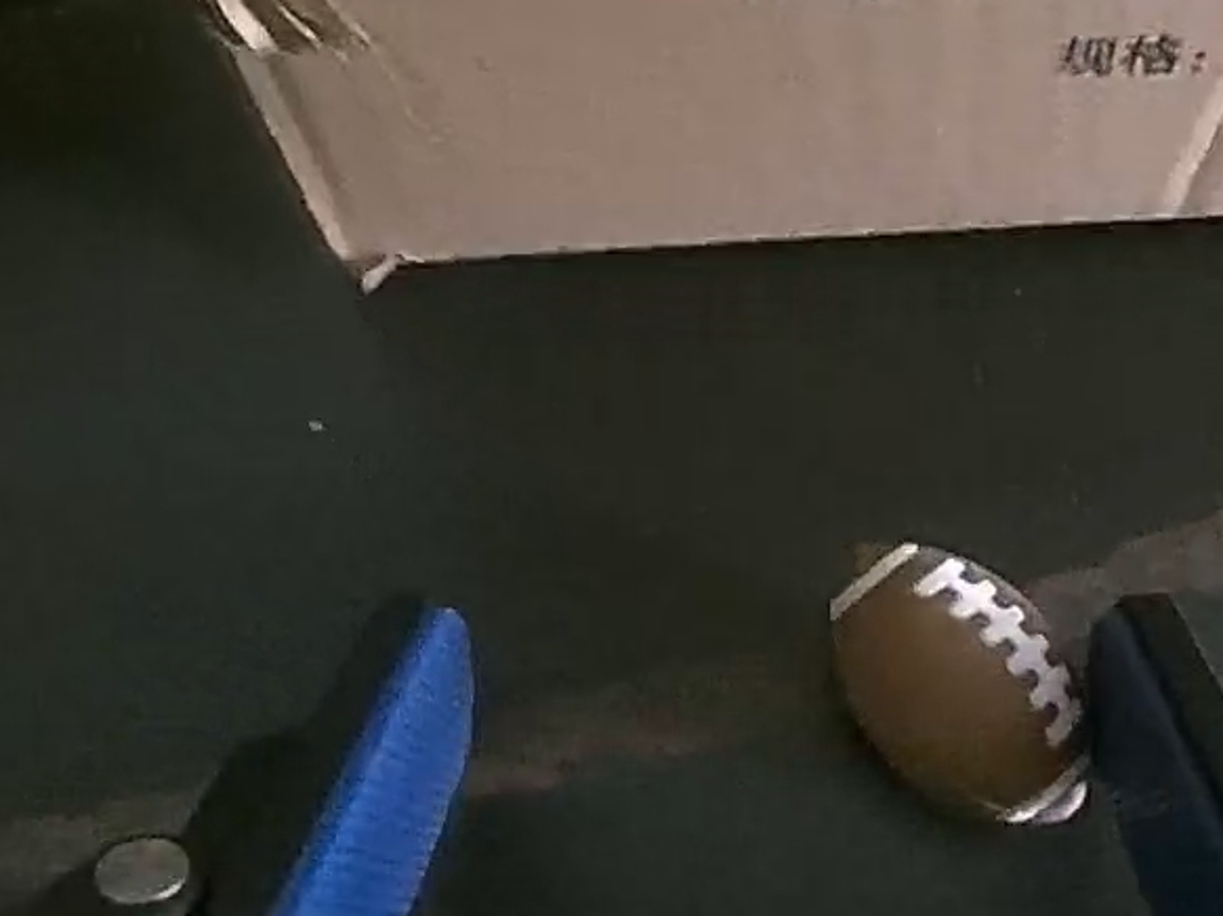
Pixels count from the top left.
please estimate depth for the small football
114 millimetres

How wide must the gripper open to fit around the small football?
22 millimetres

